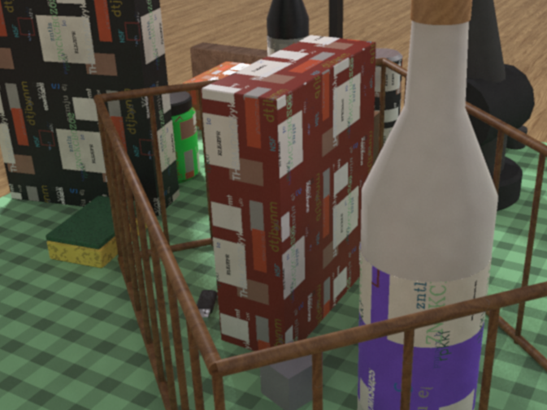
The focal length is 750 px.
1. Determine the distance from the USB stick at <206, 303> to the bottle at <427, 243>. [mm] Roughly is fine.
298 mm
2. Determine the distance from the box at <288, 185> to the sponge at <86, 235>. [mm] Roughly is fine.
279 mm
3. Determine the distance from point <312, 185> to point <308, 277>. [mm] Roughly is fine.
77 mm
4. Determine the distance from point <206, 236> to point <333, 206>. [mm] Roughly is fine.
208 mm
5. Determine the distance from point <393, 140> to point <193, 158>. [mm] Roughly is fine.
515 mm
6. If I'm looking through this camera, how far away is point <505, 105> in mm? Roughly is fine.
762 mm
